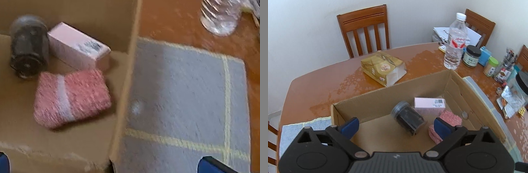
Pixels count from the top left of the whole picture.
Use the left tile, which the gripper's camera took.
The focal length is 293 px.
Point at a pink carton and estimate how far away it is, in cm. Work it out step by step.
Position in the image: (81, 50)
Edges: (47, 34), (108, 66)
Apparent span = √((108 − 47)² + (66 − 34)²) = 69 px
Real span ≈ 8.7 cm
Depth = focal length × real span / apparent span = 293 × 8.7 / 69 = 36.9 cm
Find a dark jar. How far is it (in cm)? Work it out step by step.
Position in the image: (29, 46)
Edges: (10, 46), (49, 46)
Apparent span = 49 − 10 = 39 px
Real span ≈ 4.8 cm
Depth = focal length × real span / apparent span = 293 × 4.8 / 39 = 36.1 cm
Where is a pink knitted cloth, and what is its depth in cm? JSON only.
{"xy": [71, 97], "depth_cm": 30.6}
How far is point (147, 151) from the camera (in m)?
0.307
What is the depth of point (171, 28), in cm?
43.9
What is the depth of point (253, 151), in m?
0.308
